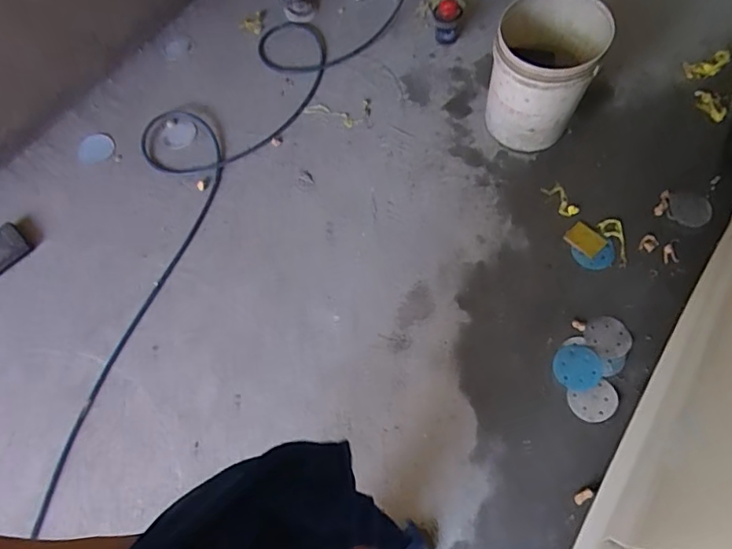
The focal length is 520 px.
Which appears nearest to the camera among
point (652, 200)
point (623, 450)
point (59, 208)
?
point (623, 450)

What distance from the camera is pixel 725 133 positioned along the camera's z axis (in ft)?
5.429

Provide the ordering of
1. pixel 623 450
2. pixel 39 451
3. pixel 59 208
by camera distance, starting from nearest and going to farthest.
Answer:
1. pixel 623 450
2. pixel 39 451
3. pixel 59 208

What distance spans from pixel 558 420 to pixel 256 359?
2.570 ft

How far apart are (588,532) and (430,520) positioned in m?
0.367

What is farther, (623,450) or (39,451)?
(39,451)

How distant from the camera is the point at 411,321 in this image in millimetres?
1393

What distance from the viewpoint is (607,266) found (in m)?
1.477

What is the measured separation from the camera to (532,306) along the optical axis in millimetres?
1422

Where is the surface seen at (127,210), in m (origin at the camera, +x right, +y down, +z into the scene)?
(-0.658, -0.177, 1.424)

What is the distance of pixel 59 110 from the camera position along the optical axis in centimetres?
142.0

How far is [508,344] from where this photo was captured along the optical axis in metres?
1.374

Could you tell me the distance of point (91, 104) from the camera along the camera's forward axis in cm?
143.2

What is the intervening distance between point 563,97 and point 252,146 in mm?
908

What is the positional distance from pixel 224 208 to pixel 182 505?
1.159 meters

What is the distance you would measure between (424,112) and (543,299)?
0.715 m

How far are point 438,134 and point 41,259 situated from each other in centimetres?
119.5

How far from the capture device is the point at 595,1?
1.470m

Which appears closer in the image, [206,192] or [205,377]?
[205,377]

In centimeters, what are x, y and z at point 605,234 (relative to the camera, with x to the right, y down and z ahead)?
(70.4, -11.7, 152.1)

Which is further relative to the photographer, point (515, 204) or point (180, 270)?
point (515, 204)

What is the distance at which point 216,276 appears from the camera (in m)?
1.400

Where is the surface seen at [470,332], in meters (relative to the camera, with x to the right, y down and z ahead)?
(0.281, 0.155, 1.385)
